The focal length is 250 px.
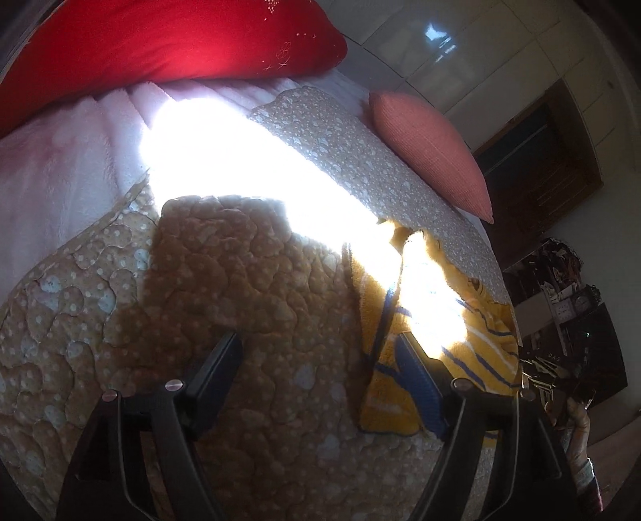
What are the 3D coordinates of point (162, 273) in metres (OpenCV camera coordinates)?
(-0.081, 0.003, 0.110)

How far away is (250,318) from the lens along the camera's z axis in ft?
0.43

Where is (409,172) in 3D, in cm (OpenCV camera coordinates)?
(19.1, -20.1, 46.0)

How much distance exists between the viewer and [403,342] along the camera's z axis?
107 millimetres

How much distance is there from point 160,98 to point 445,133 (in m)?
0.54

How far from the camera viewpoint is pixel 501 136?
1.89m

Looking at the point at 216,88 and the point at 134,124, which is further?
the point at 216,88

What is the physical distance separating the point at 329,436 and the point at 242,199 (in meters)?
0.17

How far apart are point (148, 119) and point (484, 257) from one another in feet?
2.51

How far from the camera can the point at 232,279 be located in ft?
0.44

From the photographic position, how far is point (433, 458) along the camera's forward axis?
0.15m

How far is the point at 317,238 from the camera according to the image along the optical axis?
0.648 feet

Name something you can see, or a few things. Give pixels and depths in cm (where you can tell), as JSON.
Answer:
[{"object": "pink fleece blanket", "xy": [60, 176]}, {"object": "sweater", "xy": [453, 344], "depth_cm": 17.2}, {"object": "quilt", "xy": [240, 280], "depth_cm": 13.8}, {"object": "red pillow", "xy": [168, 36]}]

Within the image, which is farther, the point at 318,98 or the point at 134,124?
the point at 318,98

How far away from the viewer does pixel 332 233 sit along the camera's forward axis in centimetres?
21.4

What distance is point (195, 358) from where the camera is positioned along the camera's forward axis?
102 millimetres

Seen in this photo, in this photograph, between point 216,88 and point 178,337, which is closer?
point 178,337

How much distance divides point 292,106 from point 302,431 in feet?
1.29
